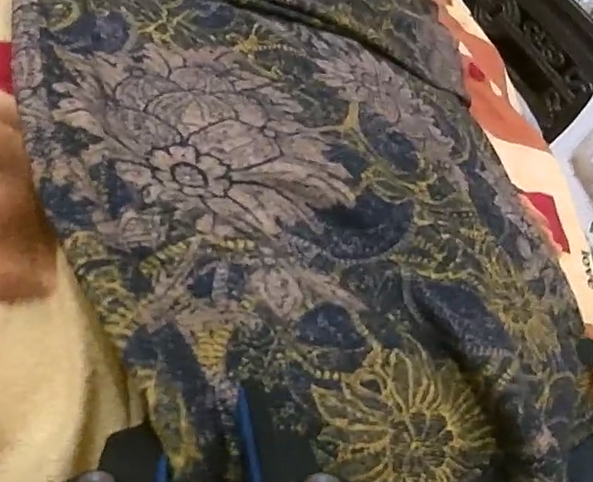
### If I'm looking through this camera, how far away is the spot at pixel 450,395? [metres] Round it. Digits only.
0.18

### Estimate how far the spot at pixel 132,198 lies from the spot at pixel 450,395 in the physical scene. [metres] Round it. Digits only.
0.14

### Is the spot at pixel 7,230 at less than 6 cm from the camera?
no

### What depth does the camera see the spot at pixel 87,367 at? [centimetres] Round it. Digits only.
11

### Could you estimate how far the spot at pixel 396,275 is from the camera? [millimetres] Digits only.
197

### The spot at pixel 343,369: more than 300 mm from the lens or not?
no

